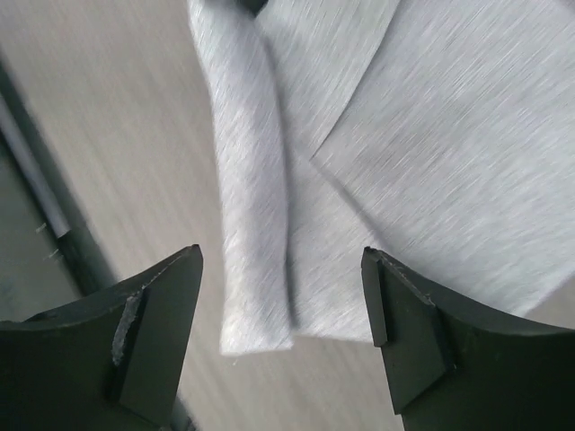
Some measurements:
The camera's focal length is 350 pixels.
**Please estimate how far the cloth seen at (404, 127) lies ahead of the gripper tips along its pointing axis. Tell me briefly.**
Approx. 0.094 meters.

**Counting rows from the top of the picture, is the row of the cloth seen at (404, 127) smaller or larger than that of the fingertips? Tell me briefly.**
The row number is smaller for the cloth seen at (404, 127).

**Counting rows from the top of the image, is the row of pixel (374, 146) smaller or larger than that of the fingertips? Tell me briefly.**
The row number is smaller for pixel (374, 146).

